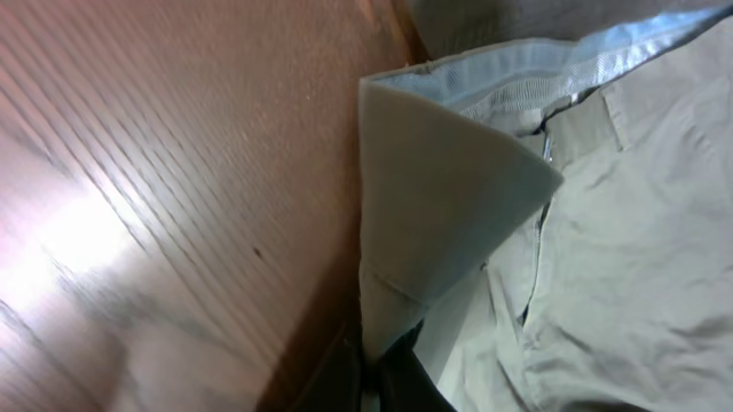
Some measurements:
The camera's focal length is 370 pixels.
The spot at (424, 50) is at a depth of 23 cm.
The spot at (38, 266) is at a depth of 19 cm.
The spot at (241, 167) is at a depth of 21 cm.
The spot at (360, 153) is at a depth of 23 cm.
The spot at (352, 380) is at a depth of 6 cm.
